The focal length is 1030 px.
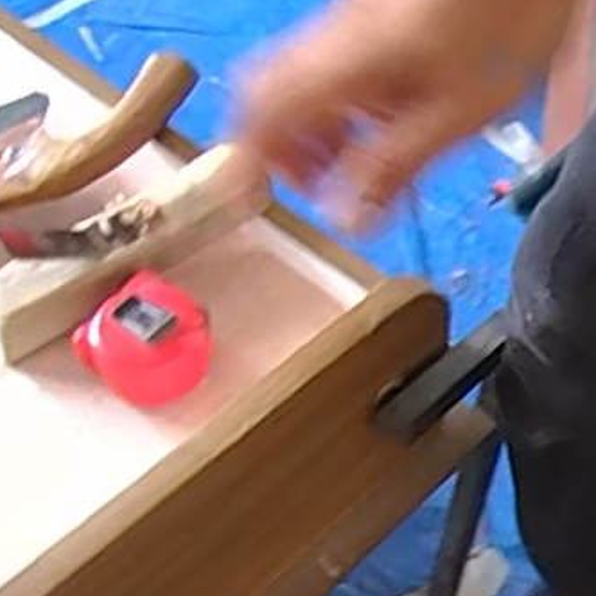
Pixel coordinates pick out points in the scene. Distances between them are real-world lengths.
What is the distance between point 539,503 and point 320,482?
0.515 feet

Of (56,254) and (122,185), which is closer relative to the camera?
(56,254)

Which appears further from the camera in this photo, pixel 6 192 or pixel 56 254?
pixel 6 192

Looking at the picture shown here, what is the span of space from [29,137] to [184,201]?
0.430 feet

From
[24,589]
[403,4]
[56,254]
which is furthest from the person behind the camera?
[56,254]

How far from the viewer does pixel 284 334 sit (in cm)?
60.4

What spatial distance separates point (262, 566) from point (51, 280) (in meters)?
0.198

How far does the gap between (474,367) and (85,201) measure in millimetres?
265

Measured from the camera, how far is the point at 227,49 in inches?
55.41

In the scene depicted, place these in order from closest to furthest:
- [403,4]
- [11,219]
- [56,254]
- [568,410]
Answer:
[403,4] < [568,410] < [56,254] < [11,219]

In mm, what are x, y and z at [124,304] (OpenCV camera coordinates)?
(-94, 4, 571)

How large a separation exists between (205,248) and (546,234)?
8.97 inches

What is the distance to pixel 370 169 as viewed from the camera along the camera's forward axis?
1.291ft

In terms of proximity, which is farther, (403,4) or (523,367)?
(523,367)

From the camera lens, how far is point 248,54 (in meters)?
1.407

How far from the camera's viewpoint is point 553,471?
59.0 cm

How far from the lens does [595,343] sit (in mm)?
468

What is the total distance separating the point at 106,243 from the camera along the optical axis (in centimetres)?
59.9

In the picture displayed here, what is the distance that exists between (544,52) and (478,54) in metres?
0.028

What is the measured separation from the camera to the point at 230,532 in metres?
0.507

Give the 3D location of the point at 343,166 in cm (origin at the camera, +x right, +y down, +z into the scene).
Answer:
(1.8, -5.0, 39.9)

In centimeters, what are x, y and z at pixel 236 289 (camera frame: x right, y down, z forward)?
(-3.7, -0.5, 62.5)

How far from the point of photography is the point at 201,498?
0.474 meters
